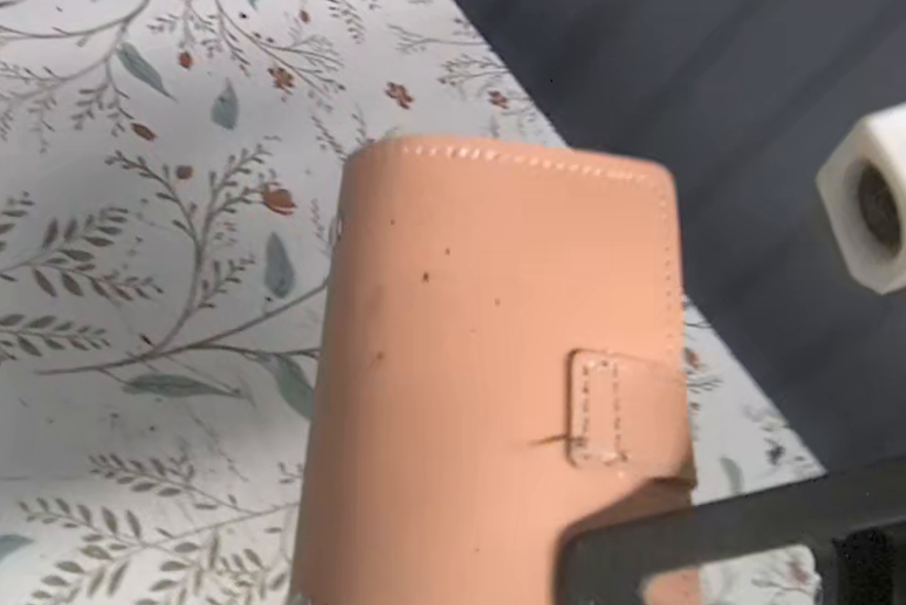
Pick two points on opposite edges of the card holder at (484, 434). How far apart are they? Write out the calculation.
Real span: about 7.5 cm
Opposite edges: (313, 416), (694, 465)
Span in pixels = sqrt((694 - 313)^2 + (465 - 416)^2) = 384 px
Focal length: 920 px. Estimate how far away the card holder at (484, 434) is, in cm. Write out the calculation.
Depth = focal length * real span / span in pixels = 920 * 7.5 / 384 = 18.0 cm
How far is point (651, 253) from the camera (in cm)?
19.3
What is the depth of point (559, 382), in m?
0.18
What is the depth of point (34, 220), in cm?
33.9
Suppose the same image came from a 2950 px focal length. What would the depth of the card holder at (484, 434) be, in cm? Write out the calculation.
Depth = focal length * real span / span in pixels = 2950 * 7.5 / 384 = 57.6 cm
